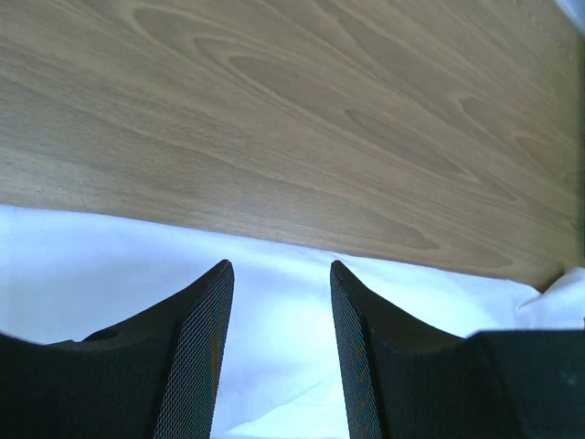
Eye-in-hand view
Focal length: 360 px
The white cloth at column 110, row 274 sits 18.0 cm from the camera.
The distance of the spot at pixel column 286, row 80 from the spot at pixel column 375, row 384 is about 22.0 cm.
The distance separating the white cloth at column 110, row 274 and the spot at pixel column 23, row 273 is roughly 3.6 cm.
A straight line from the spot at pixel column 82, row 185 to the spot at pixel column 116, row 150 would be 2.5 cm long.
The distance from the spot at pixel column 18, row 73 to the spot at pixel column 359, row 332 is 19.0 cm.
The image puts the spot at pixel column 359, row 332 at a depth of 8.2 cm.
